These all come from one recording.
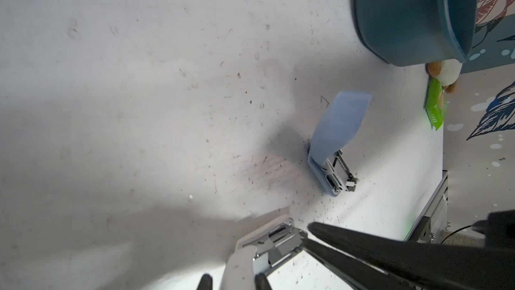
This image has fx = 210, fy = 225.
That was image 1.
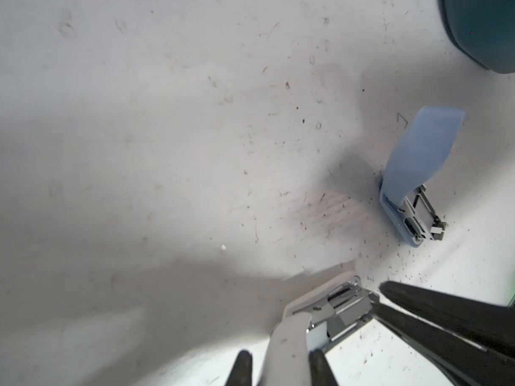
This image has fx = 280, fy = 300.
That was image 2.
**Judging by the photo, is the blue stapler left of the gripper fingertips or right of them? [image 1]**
Right

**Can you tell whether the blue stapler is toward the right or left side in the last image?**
Right

